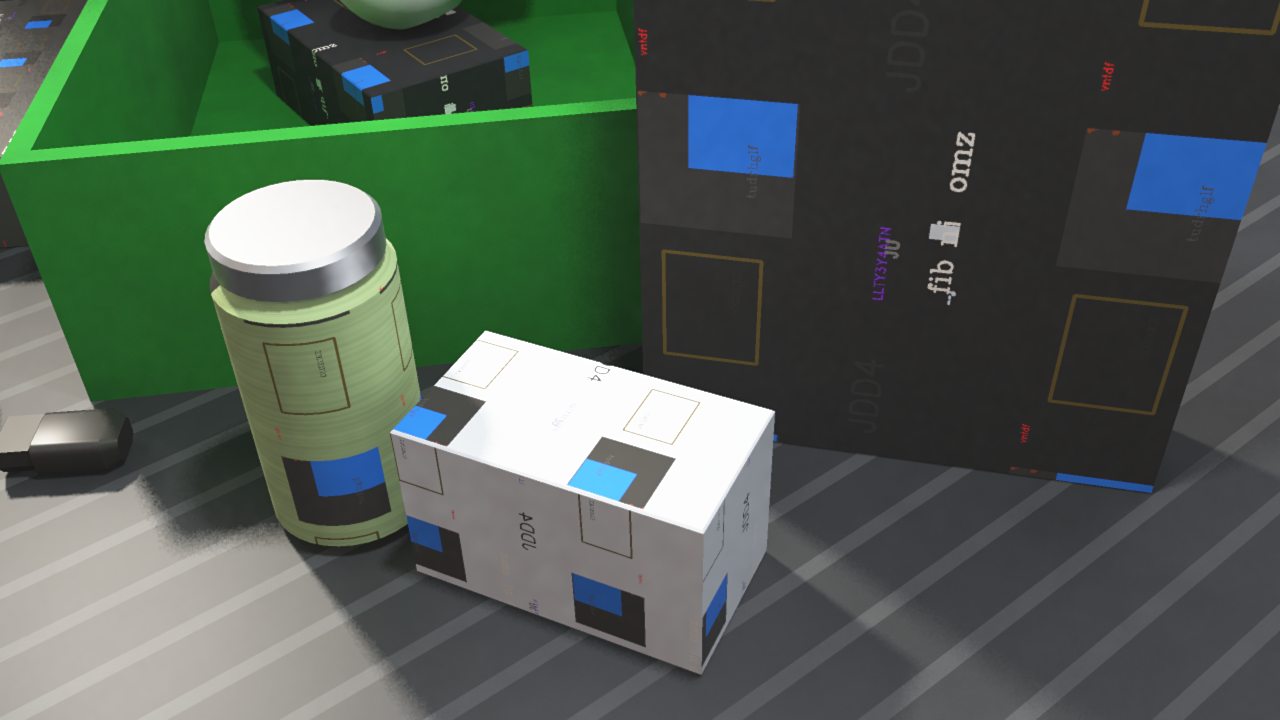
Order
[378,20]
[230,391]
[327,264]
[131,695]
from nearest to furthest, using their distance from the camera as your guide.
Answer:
[327,264]
[131,695]
[230,391]
[378,20]

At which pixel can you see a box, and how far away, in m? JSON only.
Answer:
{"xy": [588, 495], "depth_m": 0.391}

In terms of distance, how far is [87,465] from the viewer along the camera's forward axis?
19.77 inches

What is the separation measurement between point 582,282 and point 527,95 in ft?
0.647

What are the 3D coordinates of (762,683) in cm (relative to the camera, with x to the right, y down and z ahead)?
(4.2, 11.1, 41.7)

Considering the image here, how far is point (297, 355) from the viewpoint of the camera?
0.407 metres

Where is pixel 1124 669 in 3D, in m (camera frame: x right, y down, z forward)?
(0.167, 0.107, 0.418)

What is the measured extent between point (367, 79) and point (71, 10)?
9.85 inches

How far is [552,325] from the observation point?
1.827ft

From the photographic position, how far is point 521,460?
40.4 cm

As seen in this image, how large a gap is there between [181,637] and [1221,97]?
1.304ft

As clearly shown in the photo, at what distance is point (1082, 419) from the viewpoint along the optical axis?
47.0 cm

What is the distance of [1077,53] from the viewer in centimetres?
38.5

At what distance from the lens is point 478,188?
508 millimetres

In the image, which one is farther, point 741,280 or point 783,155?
point 741,280

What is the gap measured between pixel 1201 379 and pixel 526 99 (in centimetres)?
38.7

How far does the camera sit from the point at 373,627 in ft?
1.444
